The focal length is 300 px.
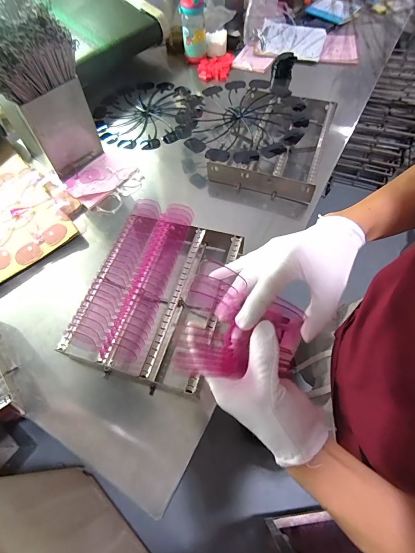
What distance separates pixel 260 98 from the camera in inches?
31.61

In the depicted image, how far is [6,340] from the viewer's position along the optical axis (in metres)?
0.56

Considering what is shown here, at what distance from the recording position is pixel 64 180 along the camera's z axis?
761 mm

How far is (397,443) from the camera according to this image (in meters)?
0.33

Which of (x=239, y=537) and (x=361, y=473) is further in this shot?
(x=239, y=537)

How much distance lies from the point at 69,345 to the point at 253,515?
1.02m

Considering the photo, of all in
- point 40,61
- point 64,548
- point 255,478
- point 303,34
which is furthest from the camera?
point 255,478

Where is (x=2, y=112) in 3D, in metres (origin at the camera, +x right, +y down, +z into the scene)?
(-0.531, -0.424, 0.738)

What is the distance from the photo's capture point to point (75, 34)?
2.909 ft

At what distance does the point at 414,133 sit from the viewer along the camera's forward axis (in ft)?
5.09

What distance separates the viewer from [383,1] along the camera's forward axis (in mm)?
1229

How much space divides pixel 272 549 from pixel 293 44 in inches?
66.56

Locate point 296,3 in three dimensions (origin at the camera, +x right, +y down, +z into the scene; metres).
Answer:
(0.379, -1.168, 1.260)

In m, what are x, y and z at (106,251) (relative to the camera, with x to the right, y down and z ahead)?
(-0.229, -0.058, 0.663)

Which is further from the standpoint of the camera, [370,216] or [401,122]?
[401,122]

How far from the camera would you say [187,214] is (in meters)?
0.57

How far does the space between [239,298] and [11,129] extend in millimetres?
831

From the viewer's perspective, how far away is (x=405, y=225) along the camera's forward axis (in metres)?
0.37

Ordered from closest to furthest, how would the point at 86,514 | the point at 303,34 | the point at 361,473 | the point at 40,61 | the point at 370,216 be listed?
the point at 361,473 < the point at 370,216 < the point at 40,61 < the point at 86,514 < the point at 303,34

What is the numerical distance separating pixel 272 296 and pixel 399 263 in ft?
0.82

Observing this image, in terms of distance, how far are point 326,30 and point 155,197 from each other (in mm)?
887

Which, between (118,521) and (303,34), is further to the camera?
(303,34)

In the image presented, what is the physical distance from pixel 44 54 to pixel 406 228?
0.68m
